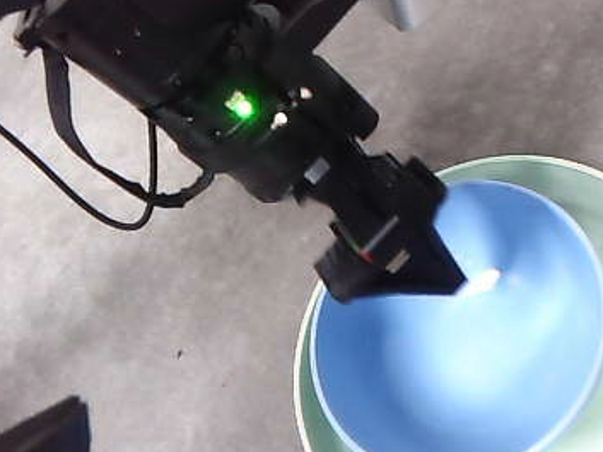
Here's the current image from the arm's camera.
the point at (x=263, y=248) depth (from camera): 18.7 in.
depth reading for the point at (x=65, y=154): 24.7 in.
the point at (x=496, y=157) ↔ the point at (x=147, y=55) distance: 8.0 in.
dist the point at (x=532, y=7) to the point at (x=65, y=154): 14.7 in.
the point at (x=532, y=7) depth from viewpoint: 17.8 in.
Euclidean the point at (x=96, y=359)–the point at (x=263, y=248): 5.3 in.
